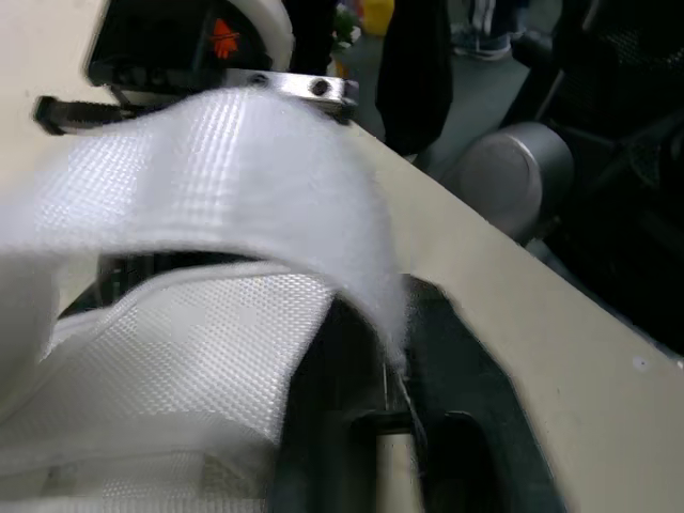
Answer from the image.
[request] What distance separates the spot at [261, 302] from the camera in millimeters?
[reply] about 113 mm
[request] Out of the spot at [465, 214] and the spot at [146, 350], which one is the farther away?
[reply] the spot at [465, 214]
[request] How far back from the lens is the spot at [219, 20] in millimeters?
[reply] about 127 mm
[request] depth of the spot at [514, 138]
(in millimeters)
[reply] about 323 mm
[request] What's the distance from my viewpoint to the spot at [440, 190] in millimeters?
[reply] about 197 mm
